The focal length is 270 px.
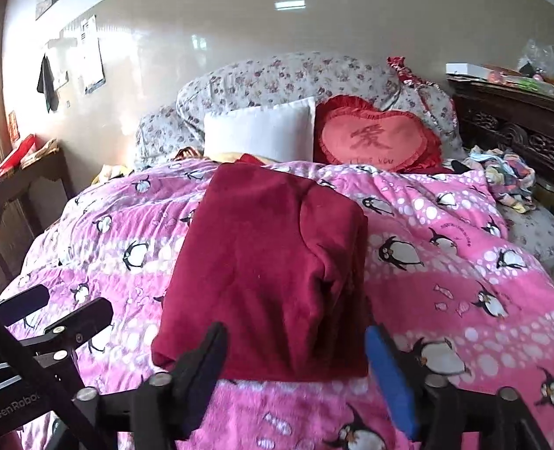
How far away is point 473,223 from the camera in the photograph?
15.57 inches

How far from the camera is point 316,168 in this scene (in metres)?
0.580

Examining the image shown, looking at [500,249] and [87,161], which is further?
[87,161]

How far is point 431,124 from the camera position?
835 mm

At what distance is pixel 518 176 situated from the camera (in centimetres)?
48.6

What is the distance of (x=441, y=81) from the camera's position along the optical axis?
1041mm

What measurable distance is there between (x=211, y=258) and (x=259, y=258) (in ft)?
0.147

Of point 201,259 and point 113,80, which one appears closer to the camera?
point 201,259

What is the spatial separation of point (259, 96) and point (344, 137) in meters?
0.363

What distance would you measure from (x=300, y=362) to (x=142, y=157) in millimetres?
1167

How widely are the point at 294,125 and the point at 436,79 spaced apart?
0.870 metres

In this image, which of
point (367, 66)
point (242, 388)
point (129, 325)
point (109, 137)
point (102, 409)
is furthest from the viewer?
point (109, 137)

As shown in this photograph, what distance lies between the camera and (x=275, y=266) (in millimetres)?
216

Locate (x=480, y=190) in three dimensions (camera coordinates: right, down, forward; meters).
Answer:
(0.449, -0.092, 0.475)

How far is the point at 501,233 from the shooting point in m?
0.369

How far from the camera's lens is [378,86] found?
0.861 metres

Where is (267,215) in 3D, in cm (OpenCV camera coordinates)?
(-1.0, -1.0, 27.2)

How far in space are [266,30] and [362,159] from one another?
0.842 m

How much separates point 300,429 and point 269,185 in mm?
249

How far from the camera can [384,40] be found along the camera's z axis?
993mm

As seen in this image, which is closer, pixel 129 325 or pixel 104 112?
pixel 129 325

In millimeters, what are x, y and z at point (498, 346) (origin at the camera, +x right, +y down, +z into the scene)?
(208, 108, 169)

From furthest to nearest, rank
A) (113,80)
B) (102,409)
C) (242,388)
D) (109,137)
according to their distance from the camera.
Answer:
(109,137) → (113,80) → (242,388) → (102,409)
